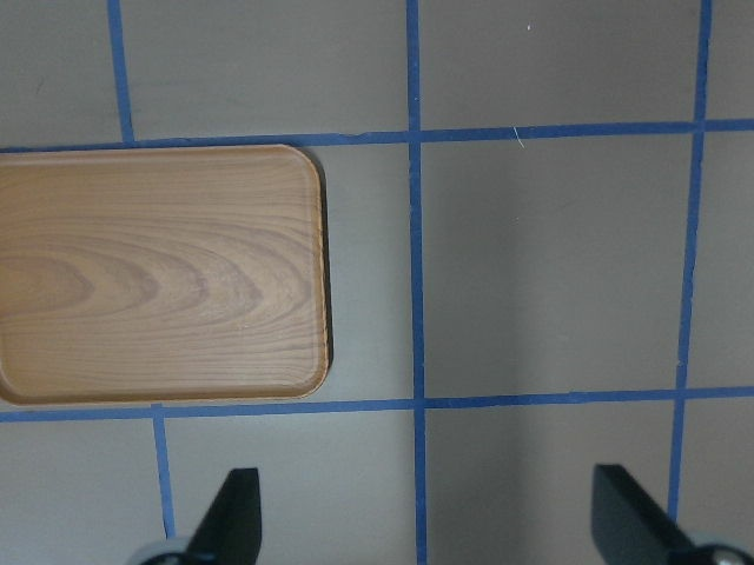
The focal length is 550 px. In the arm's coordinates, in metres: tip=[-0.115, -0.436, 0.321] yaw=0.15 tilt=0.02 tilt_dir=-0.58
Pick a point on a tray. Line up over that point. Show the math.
Tray: at (163, 273)
Where the gripper would land: (392, 303)
Offset right in the image ~ -0.200 m
Offset up in the image ~ 0.032 m
Image right, in the arm's axes = (cos(yaw), sin(yaw)) = (cos(0.15), sin(0.15)) = (0.989, 0.149)
Image up, in the arm's axes = (-sin(yaw), cos(yaw)) = (-0.149, 0.989)
Move = offset right * image right + offset up * image up = -0.200 * (0.989, 0.149) + 0.032 * (-0.149, 0.989) = (-0.203, 0.002) m
Target = tip + move = (-0.115, -0.436) + (-0.203, 0.002) = (-0.318, -0.434) m
Distance to move = sqrt((-0.203)**2 + 0.002**2) = 0.203 m
Lined up already (within 0.02 m)? 0.203 >= 0.02, so no
